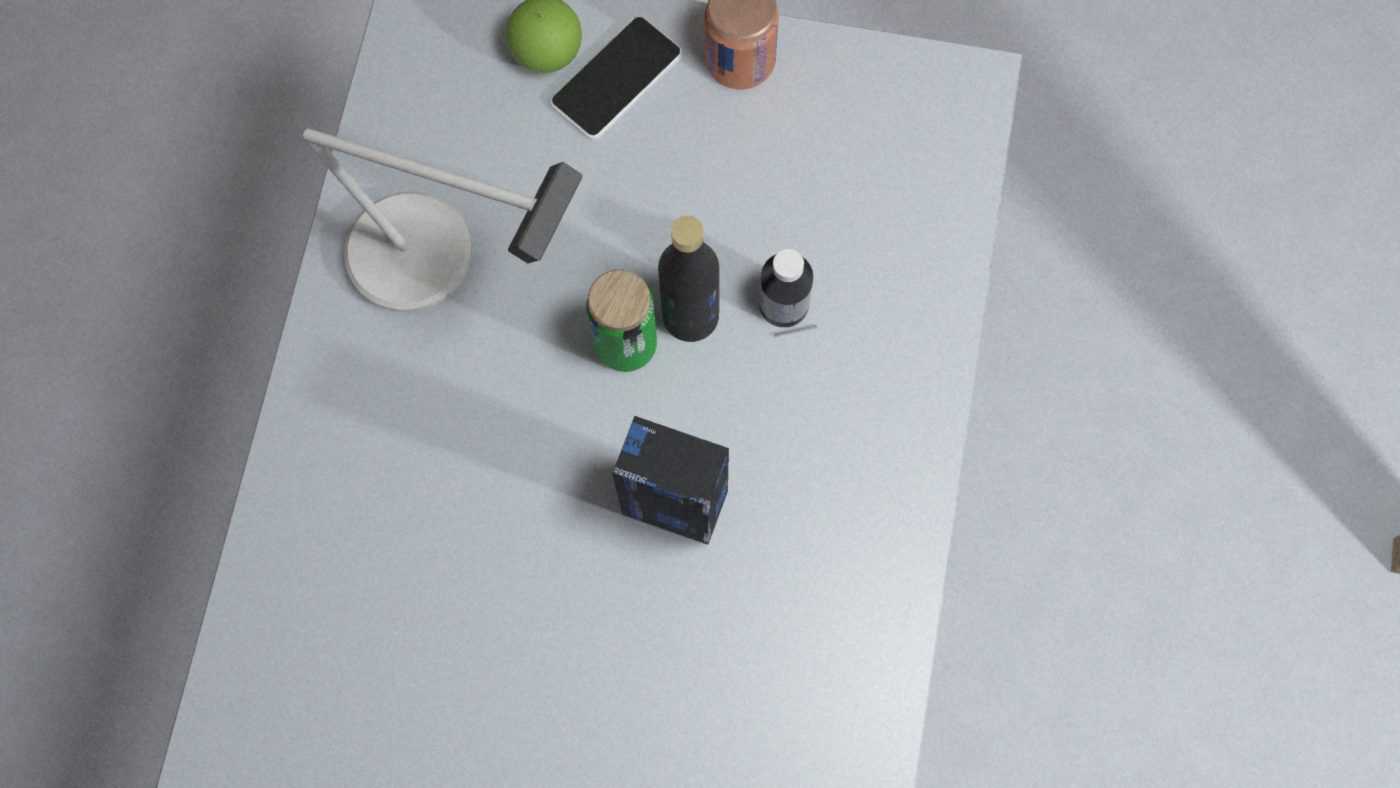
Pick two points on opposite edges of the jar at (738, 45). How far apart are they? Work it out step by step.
True size ≈ 7.5 cm
Opposite edges: (705, 45), (776, 45)
Size in pixels = 776 - 705 = 71 px
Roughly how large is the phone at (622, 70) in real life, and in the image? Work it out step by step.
True size ≈ 14.7 cm
Opposite edges: (570, 122), (662, 32)
Size in pixels = sqrt((662 - 570)^2 + (122 - 32)^2) = 129 px
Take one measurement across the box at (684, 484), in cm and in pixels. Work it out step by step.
True size ≈ 11.0 cm
Opposite edges: (617, 461), (724, 498)
Size in pixels = sqrt((724 - 617)^2 + (498 - 461)^2) = 113 px
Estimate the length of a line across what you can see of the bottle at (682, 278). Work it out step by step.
True size ≈ 5.8 cm
Opposite edges: (659, 280), (719, 276)
Size in pixels = sqrt((719 - 659)^2 + (280 - 276)^2) = 60 px
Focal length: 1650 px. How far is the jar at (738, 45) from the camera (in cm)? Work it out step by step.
Depth = focal length * true size / size in pixels = 1650 * 7.5 / 71 = 174.3 cm
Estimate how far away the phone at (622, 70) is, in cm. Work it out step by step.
Depth = focal length * true size / size in pixels = 1650 * 14.7 / 129 = 188.0 cm
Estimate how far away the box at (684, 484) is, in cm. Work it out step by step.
Depth = focal length * true size / size in pixels = 1650 * 11.0 / 113 = 160.6 cm
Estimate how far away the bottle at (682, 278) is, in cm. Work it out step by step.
Depth = focal length * true size / size in pixels = 1650 * 5.8 / 60 = 159.5 cm
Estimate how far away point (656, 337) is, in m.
1.712
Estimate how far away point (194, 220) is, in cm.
265.9
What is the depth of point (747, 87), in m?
1.813
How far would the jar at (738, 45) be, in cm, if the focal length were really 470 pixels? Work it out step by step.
Depth = focal length * true size / size in pixels = 470 * 7.5 / 71 = 49.6 cm
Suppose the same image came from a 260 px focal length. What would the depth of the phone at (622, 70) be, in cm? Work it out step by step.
Depth = focal length * true size / size in pixels = 260 * 14.7 / 129 = 29.6 cm
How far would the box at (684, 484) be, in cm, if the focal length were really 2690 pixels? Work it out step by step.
Depth = focal length * true size / size in pixels = 2690 * 11.0 / 113 = 261.9 cm
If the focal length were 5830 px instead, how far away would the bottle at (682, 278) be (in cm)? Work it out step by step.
Depth = focal length * true size / size in pixels = 5830 * 5.8 / 60 = 563.6 cm
